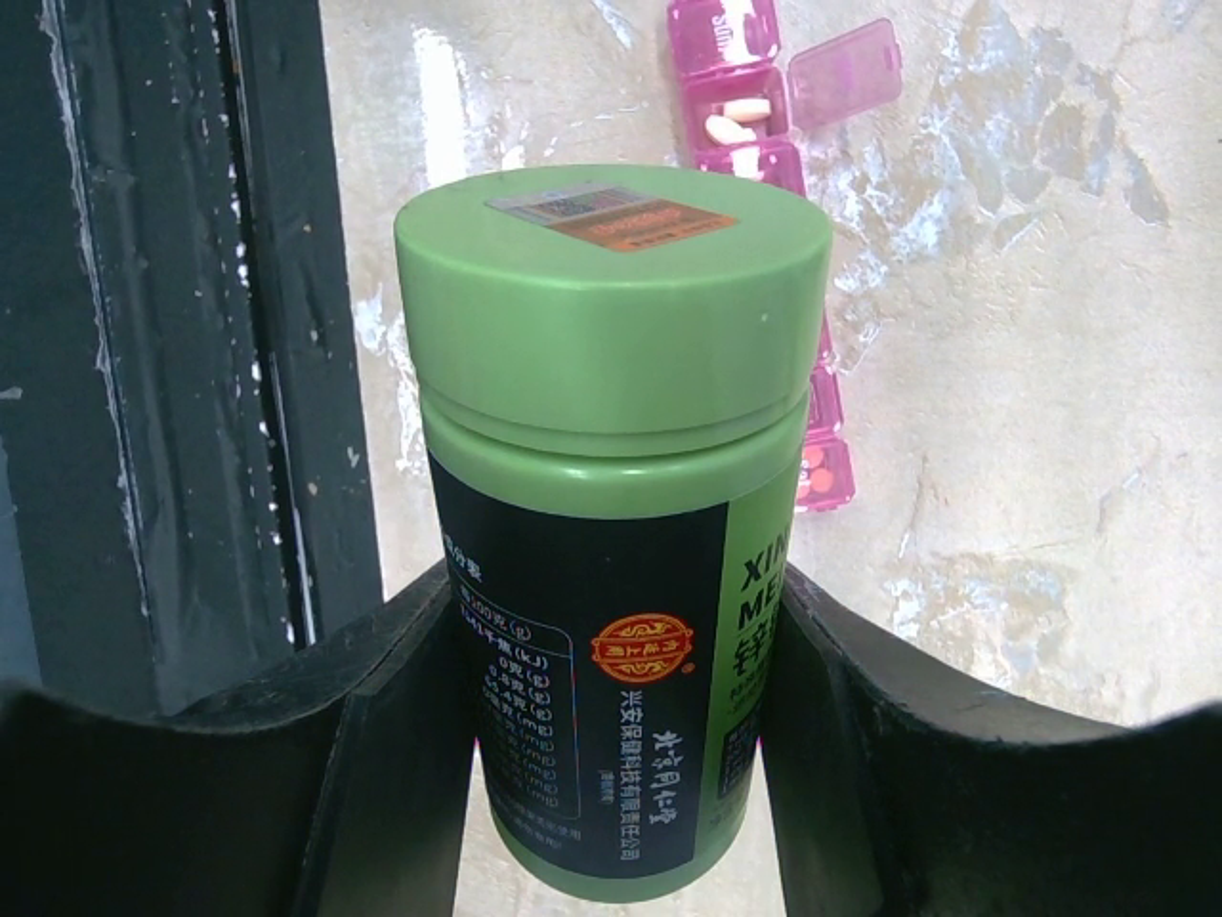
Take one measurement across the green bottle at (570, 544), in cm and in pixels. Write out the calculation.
Actual size ~ 10.9 cm
Edge pixels: (526, 865), (622, 167)
Size in pixels = sqrt((622 - 526)**2 + (865 - 167)**2) = 705 px
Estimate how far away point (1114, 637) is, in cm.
32.4
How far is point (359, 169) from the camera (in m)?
0.307
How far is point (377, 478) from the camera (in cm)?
32.2
